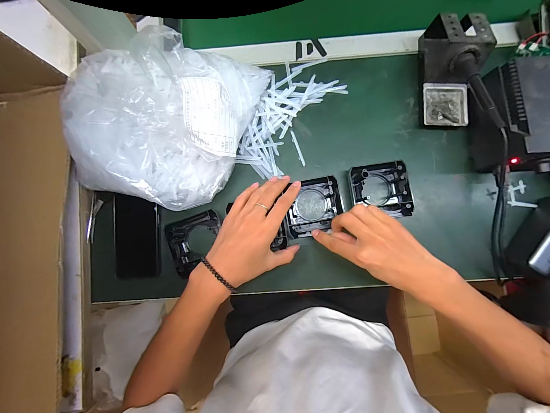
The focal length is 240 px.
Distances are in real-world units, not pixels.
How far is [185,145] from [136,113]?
63 mm

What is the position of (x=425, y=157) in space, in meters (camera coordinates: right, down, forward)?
(0.253, -0.082, 0.396)

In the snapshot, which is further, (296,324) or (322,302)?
(322,302)

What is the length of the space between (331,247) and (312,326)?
0.213 meters

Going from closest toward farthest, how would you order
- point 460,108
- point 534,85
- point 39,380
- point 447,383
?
point 534,85 → point 460,108 → point 39,380 → point 447,383

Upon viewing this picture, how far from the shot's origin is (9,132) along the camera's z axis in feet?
1.393

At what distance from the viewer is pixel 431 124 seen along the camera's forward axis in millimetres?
389

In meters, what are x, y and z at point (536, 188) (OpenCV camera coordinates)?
(0.431, -0.029, 0.388)

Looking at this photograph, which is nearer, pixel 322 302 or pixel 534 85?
pixel 534 85

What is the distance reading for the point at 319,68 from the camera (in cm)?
42.1

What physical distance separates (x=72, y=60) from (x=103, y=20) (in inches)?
6.72

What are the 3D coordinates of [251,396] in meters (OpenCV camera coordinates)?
(-0.032, 0.252, 0.312)

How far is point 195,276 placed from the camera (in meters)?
0.301

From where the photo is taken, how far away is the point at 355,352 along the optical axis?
1.337ft

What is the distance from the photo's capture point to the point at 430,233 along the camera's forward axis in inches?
15.34

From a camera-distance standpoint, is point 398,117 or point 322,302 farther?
point 322,302

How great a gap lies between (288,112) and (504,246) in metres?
0.407

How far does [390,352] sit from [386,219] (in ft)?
0.906

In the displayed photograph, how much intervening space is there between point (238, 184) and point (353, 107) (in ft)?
0.789

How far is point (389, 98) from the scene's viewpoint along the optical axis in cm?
40.7

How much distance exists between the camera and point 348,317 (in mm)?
497

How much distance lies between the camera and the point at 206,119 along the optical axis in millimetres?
289

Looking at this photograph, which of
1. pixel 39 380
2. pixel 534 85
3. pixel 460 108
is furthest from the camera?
pixel 39 380
